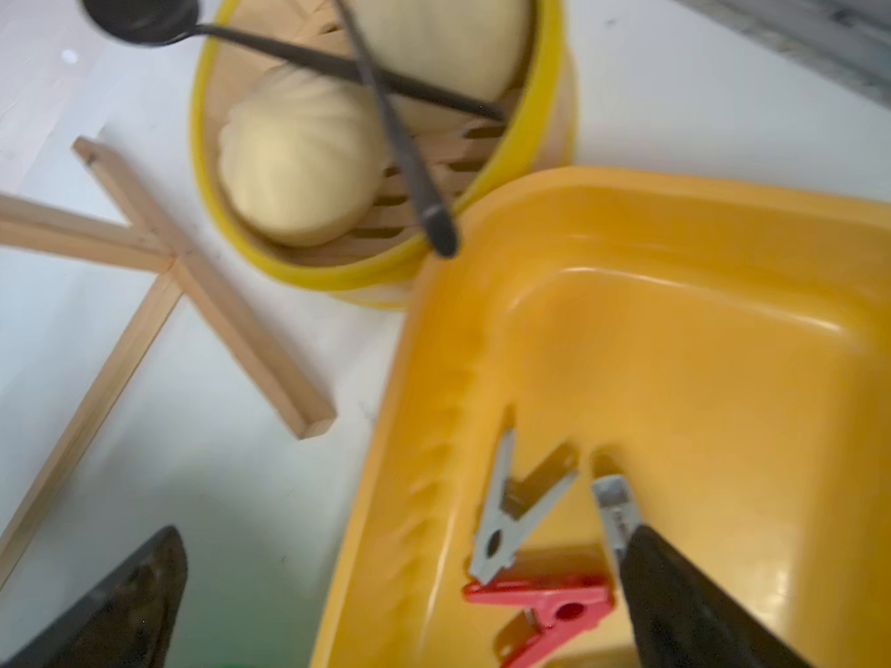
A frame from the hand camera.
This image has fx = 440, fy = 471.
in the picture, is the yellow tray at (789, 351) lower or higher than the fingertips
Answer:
higher
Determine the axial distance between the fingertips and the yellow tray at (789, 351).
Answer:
about 0.066 m
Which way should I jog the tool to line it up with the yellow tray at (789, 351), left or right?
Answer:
right
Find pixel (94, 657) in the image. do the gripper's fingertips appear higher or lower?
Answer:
higher
